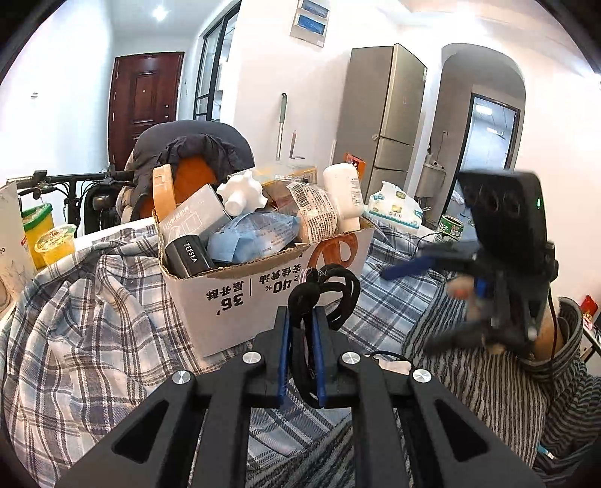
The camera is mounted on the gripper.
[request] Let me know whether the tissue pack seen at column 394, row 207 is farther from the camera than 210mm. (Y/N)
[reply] Y
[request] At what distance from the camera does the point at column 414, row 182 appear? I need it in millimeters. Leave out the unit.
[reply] 2168
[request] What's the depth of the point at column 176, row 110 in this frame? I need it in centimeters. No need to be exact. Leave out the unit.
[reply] 288
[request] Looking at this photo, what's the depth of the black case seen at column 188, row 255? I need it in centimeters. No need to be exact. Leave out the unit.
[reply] 15
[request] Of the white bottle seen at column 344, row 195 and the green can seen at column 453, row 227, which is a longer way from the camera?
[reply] green can
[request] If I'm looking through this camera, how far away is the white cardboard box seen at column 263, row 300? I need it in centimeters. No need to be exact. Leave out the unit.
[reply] 19
